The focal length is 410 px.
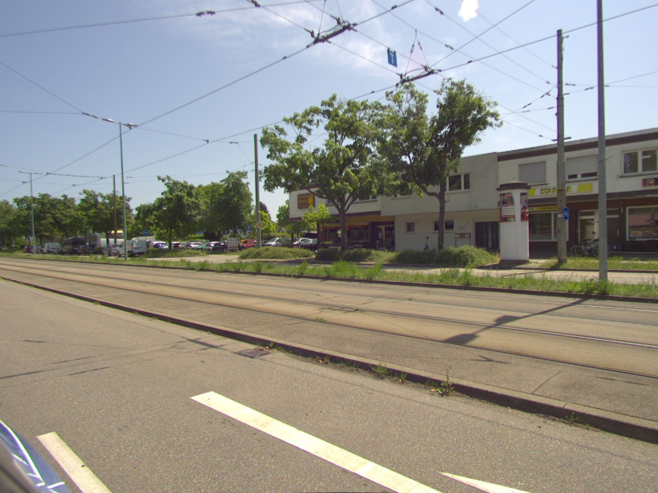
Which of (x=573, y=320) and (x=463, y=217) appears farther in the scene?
(x=463, y=217)

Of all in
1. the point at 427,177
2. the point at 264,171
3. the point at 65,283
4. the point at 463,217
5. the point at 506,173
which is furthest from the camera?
the point at 463,217

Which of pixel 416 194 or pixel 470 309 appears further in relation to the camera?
pixel 416 194

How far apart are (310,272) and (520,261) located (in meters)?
11.2

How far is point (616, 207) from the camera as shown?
24.6m

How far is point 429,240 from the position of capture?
3356cm

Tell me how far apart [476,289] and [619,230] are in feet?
64.4

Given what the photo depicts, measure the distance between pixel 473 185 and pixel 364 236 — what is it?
18.4m

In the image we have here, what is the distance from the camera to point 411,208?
3253cm

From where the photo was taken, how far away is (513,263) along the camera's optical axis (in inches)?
799

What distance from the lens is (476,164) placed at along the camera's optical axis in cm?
2859

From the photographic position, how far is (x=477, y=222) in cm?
3102

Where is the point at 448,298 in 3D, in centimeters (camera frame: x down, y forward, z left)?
(124, 999, -294)

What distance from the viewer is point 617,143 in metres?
22.8

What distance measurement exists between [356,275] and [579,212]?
20391 mm

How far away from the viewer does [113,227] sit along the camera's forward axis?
203 feet

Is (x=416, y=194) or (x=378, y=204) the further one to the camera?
(x=378, y=204)

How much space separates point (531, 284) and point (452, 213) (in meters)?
22.3

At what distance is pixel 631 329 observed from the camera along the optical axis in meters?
6.13

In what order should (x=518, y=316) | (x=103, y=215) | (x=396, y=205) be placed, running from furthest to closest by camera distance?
(x=103, y=215), (x=396, y=205), (x=518, y=316)

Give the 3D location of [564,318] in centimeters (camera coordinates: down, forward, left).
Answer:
(123, 705, -415)

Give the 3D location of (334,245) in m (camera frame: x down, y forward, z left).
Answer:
(-0.08, 35.88, -0.53)

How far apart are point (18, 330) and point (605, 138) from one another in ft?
42.9
